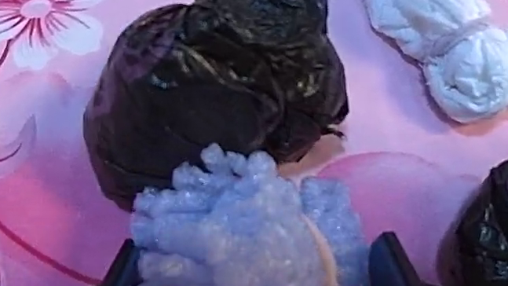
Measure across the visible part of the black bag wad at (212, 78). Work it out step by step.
Physical size ≈ 6.9 cm
Edges: (83, 116), (332, 44)
Size in the image = sqrt((332 - 83)^2 + (116 - 44)^2) = 259 px
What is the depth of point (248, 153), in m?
0.118
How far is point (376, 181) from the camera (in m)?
0.159
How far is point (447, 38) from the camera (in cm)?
16.4
